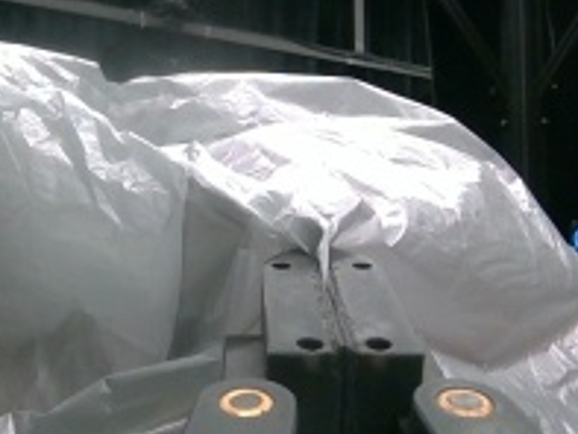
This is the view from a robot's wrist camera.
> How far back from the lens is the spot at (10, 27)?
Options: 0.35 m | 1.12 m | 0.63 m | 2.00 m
2.00 m
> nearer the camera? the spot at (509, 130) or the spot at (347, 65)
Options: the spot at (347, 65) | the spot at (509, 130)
the spot at (509, 130)
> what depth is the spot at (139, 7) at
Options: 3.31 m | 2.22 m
2.22 m
